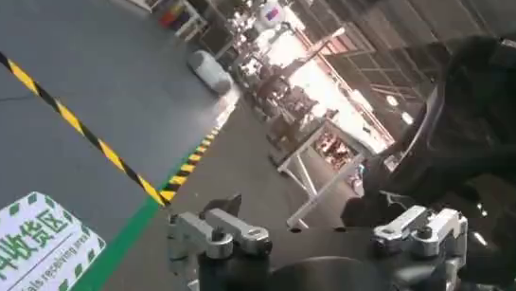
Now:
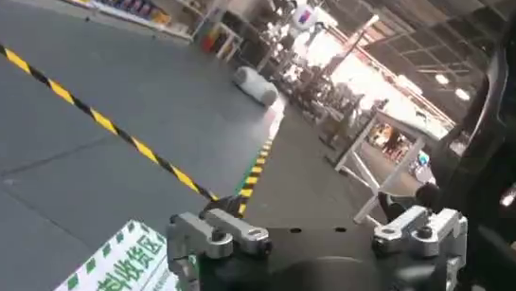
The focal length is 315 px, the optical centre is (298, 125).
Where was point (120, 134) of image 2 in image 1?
[43, 95]
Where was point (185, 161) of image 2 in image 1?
[115, 139]
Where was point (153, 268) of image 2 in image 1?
[51, 248]
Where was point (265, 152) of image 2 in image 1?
[208, 141]
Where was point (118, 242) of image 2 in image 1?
[11, 214]
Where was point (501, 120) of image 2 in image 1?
[430, 147]
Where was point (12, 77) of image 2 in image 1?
out of view
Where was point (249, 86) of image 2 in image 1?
[204, 72]
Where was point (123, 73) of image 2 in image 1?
[61, 29]
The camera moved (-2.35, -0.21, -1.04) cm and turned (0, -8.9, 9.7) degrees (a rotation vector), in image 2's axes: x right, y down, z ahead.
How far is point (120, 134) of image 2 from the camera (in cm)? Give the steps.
Same point in image 1: (43, 95)
Lens distortion: small
Without the rotation = (43, 95) rotated by (0, 8.9, -9.7) degrees = (114, 133)
Parallax in x = 114 − 120 = -6 px, too small to triangulate
Depth by eye ≈ 122.7 cm
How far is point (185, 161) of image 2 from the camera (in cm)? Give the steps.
Same point in image 1: (115, 139)
Lens distortion: small
Without the rotation = (115, 139) rotated by (0, 8.9, -9.7) degrees = (180, 163)
Parallax in x = 180 − 185 = -5 px, too small to triangulate
Depth by eye ≈ 139.1 cm
